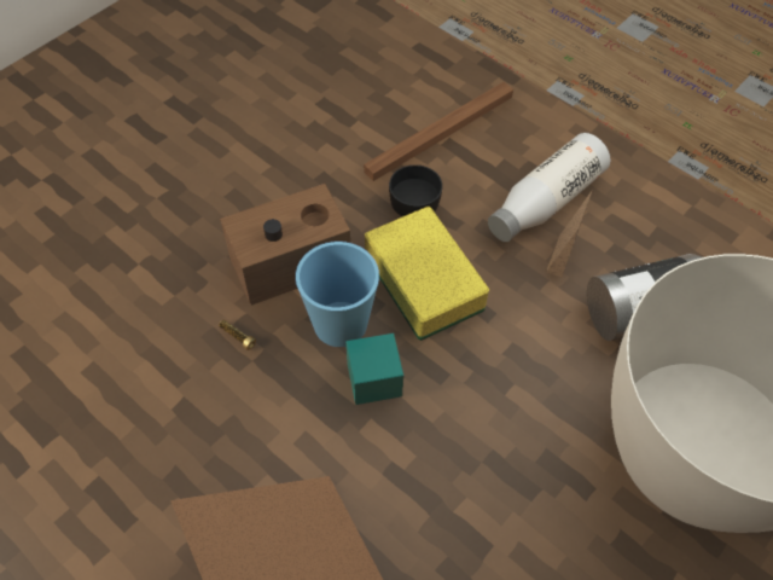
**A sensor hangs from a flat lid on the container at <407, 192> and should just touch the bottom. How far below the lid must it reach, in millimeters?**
18 millimeters

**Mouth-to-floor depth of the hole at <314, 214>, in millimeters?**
12 millimeters

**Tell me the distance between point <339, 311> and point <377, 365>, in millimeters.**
57 millimeters

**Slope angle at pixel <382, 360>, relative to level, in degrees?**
0 degrees

